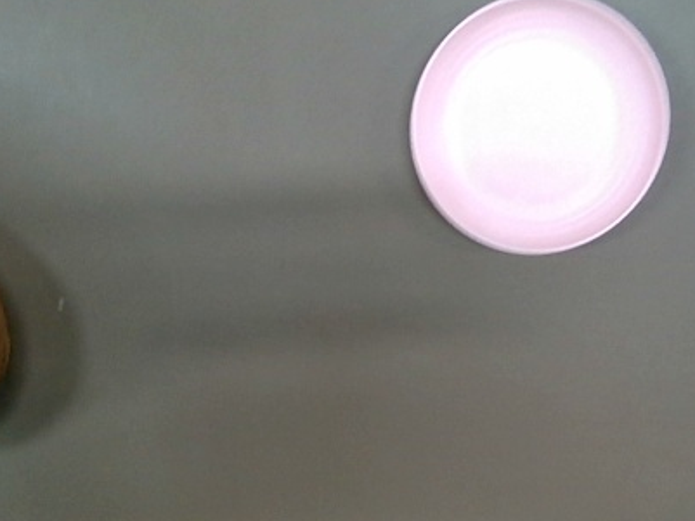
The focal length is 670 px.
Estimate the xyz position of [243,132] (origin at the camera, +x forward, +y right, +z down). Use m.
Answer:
(0.582, -0.085, -0.106)

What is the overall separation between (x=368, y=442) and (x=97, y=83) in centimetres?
39.1

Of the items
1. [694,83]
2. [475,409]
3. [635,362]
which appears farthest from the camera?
[475,409]

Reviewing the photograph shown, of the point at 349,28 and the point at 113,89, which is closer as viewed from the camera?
the point at 349,28

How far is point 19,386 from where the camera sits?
0.681 meters

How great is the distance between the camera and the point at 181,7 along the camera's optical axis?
568 mm

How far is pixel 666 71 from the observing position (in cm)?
50.7

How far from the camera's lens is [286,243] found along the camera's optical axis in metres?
0.597

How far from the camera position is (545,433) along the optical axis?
23.34 inches

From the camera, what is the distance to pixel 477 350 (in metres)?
0.587

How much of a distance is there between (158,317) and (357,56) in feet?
0.966

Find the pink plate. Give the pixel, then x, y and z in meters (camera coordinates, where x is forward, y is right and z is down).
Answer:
(539, 122), at (0.527, 0.154, -0.111)

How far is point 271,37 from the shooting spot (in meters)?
0.560

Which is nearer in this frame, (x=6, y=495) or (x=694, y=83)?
(x=694, y=83)

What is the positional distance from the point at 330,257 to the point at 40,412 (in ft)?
1.097

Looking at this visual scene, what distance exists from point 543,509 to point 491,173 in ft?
1.063

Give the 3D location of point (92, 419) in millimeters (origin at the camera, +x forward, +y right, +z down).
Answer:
(675, -245, 156)

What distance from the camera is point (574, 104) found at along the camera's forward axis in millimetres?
519
